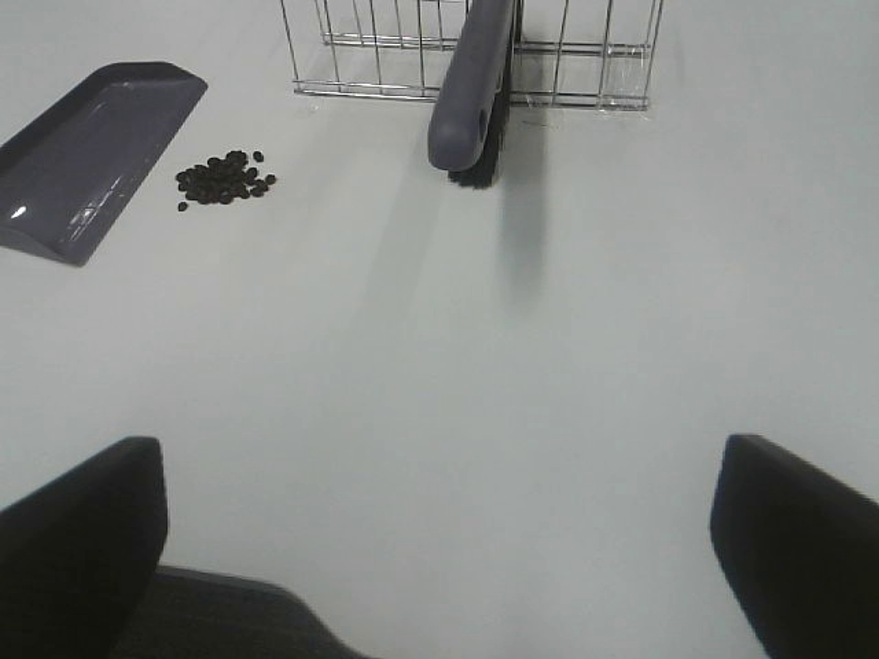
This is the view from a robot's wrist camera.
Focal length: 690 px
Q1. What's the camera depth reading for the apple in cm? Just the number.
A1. Not in view

Q2. Give a pixel on the brush, and its distance along the optical axis in cm.
A2. (467, 83), 35.0 centimeters

